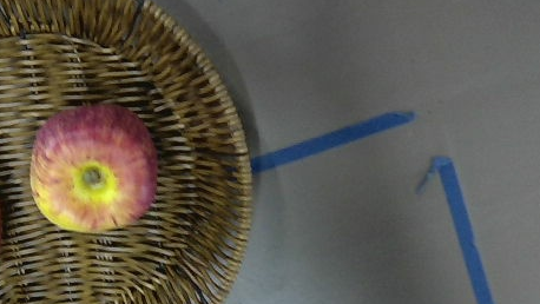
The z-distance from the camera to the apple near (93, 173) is 10.8 inches.
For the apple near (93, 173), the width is 2.5 inches.
